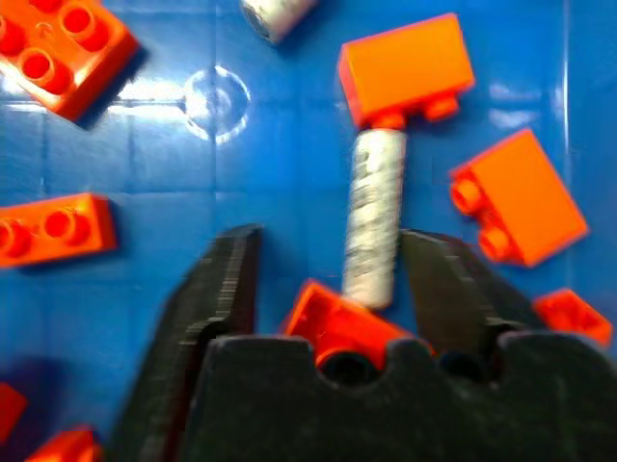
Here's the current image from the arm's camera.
Tell me if point x=278, y=362 is nearer to the camera than 4 inches.
yes

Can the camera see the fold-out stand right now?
no

Give a pixel on an orange block, and its distance along the optical axis in inches.
x=337, y=317, 3.9 inches

how far apart point x=559, y=268 and point x=541, y=31
Tell me briefly.
Looks like 2.8 inches.

